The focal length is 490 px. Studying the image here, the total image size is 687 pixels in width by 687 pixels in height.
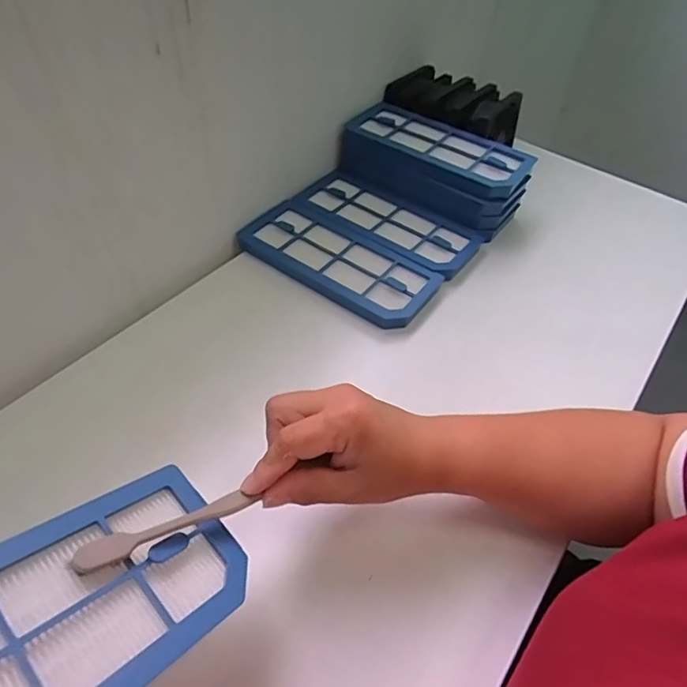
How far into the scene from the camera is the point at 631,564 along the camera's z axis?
0.793ft

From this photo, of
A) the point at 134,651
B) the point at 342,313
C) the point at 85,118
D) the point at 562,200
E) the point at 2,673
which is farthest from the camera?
the point at 562,200

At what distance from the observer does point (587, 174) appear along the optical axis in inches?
26.79

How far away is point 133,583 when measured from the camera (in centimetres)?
23.4

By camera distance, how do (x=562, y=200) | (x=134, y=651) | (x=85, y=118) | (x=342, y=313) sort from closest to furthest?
(x=134, y=651) < (x=85, y=118) < (x=342, y=313) < (x=562, y=200)

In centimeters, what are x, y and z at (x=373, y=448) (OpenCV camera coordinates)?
(1.6, 5.8, 27.0)

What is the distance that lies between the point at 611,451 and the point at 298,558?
0.216 m

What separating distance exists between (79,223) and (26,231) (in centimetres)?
3.9

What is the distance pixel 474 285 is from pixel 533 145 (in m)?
0.222

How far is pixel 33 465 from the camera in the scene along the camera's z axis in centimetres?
43.3

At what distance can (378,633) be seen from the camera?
311 millimetres

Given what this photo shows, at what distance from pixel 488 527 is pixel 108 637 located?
0.817 feet

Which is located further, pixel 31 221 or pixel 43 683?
pixel 31 221

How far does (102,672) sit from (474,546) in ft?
0.789

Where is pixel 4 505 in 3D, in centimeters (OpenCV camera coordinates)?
(-28.3, 13.5, 40.9)

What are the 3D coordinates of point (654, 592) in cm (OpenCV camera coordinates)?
(13.9, 11.1, 21.9)

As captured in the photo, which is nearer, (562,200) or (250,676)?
(250,676)

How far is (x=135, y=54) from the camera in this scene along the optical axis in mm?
347

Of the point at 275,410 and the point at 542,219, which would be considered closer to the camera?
the point at 275,410

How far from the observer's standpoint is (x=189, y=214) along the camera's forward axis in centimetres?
45.4

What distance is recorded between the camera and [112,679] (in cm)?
20.2

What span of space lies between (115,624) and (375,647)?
0.163 meters

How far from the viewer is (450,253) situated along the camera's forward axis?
20.88 inches
